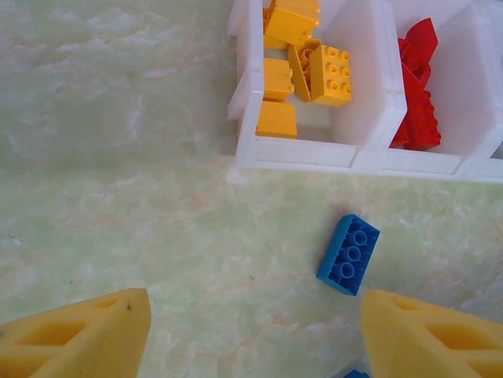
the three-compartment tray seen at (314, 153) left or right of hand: right
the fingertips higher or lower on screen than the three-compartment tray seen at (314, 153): lower
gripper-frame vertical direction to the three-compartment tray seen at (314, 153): down
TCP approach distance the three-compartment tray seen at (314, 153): 0.173 m
